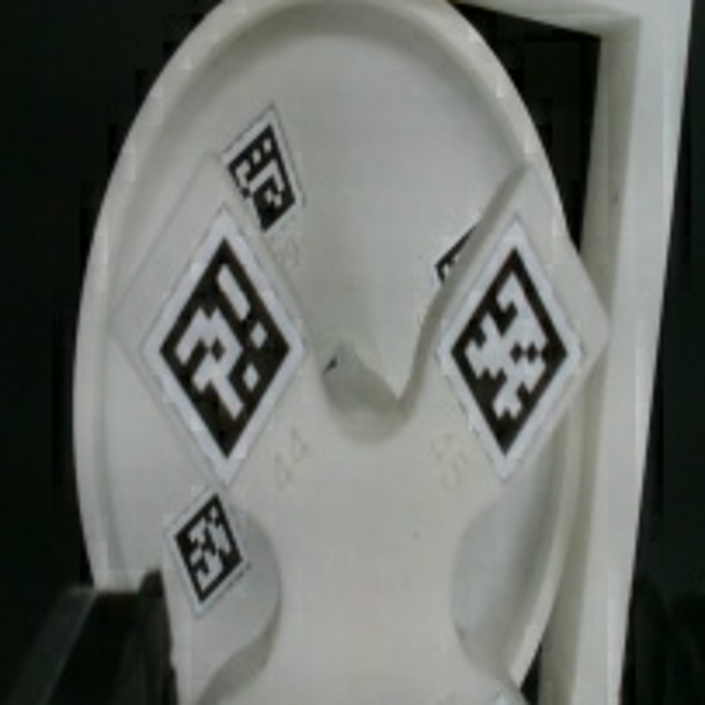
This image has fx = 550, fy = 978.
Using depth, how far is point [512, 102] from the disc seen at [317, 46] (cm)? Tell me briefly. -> 8 centimetres
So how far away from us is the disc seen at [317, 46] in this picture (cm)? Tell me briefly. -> 22 centimetres, roughly.
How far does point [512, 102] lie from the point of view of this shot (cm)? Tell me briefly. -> Roughly 21 centimetres.
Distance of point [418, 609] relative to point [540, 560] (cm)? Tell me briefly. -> It's about 13 centimetres.
